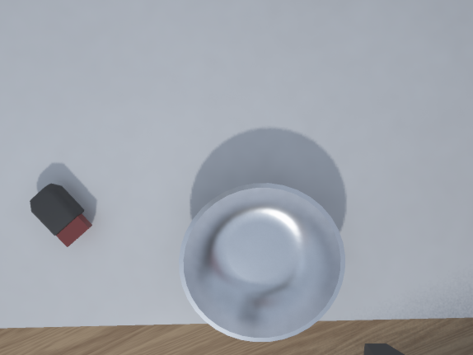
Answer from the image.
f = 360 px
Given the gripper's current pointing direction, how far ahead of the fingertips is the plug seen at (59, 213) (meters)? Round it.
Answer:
0.14m
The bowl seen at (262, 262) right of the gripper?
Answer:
Yep
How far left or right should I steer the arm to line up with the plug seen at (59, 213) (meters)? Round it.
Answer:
Left: 0.09m
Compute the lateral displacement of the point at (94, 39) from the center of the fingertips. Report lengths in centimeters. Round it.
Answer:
Left: 7cm
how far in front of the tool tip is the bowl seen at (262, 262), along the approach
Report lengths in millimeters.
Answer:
146mm
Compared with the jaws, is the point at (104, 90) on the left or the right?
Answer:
Left
